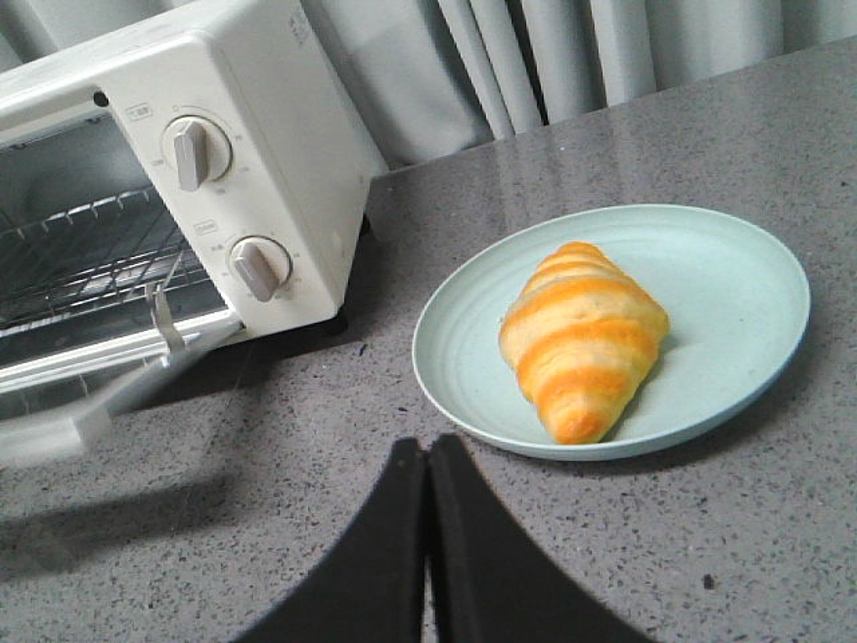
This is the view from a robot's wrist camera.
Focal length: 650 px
**To grasp the bread at (581,331), what opening width is needed, in centimetres? Reply in plain English.**
My estimate is 7.9 cm.

**Exceeds 5 cm in width: the knob at (260,261)?**
No

**please estimate depth for the knob at (260,261)
[centimetres] Reply in plain English.**
The depth is 39.5 cm.

